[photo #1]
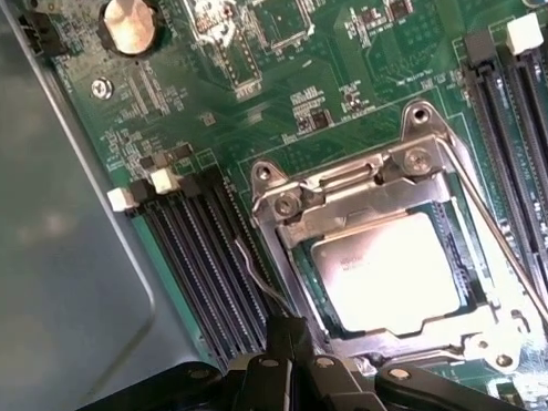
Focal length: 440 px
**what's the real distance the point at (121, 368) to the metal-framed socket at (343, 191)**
Straight-line distance, the point at (121, 368) to the metal-framed socket at (343, 191): 102 millimeters.

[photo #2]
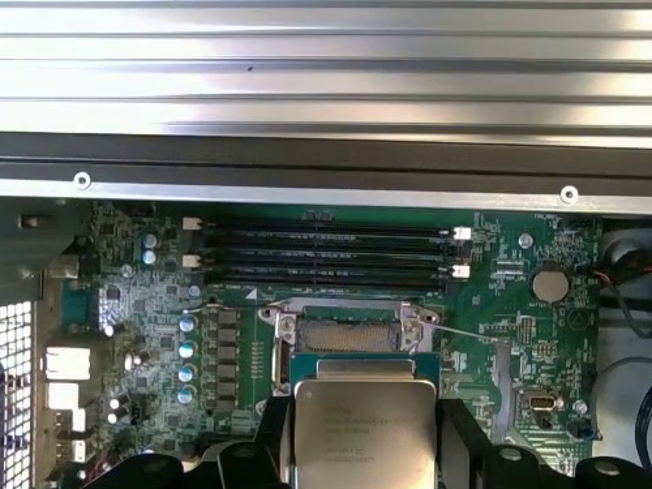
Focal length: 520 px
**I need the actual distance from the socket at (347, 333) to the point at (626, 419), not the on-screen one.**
From the socket at (347, 333) to the point at (626, 419) it is 179 millimeters.

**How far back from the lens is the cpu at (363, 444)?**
In this image, the depth of the cpu at (363, 444) is roughly 138 millimeters.

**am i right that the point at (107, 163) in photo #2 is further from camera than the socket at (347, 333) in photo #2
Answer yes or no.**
No.

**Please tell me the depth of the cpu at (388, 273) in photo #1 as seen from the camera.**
The cpu at (388, 273) in photo #1 is at a depth of 154 millimeters.

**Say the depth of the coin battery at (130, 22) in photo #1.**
The estimated depth of the coin battery at (130, 22) in photo #1 from the camera is 147 millimeters.

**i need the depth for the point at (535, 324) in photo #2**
The point at (535, 324) in photo #2 sits 295 millimeters from the camera.

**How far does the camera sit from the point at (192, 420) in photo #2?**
The z-distance from the camera to the point at (192, 420) in photo #2 is 302 millimeters.

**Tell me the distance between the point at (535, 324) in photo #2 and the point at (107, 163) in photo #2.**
The point at (107, 163) in photo #2 lies at a distance from the point at (535, 324) in photo #2 of about 246 millimeters.

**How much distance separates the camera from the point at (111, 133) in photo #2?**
The point at (111, 133) in photo #2 is at a depth of 147 millimeters.

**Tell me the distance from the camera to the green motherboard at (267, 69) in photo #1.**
From the lens, the green motherboard at (267, 69) in photo #1 is about 147 millimeters away.

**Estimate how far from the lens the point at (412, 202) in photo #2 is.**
The distance between the lens and the point at (412, 202) in photo #2 is 146 millimeters.

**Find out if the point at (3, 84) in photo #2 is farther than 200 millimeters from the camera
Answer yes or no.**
Yes.

